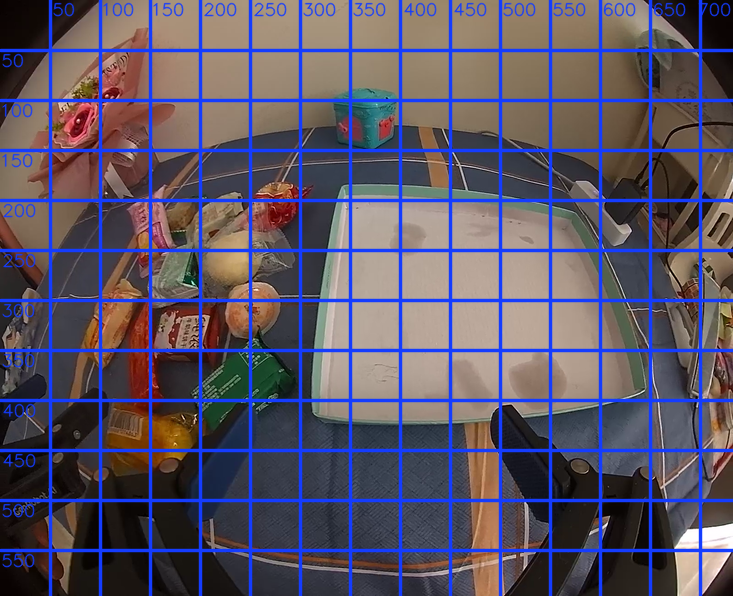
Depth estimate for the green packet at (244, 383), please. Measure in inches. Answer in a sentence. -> The green packet at (244, 383) sits about 6.9 inches away.
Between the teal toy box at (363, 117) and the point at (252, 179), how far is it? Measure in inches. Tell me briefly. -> Estimated: 7.0 inches.
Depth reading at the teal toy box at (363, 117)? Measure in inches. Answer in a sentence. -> Its depth is about 12.4 inches.
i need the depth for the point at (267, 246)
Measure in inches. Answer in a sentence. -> The camera is 8.9 inches from the point at (267, 246).
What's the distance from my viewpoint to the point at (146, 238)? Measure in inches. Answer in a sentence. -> I'd say 9.5 inches.
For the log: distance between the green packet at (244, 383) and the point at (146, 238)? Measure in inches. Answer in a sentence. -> I'd say 9.2 inches.
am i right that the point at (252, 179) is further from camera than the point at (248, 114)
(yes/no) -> No
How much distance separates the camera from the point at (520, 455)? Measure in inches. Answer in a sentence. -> It's 3.0 inches away.
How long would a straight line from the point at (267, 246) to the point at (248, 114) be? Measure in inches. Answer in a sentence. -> It's about 15.0 inches.
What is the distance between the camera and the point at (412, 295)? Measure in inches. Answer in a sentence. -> It's roughly 9.3 inches from the lens.
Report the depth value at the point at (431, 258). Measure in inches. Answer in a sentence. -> The point at (431, 258) sits about 10.0 inches away.
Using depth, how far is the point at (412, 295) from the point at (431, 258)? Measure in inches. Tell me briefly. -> About 1.9 inches, straight-line.
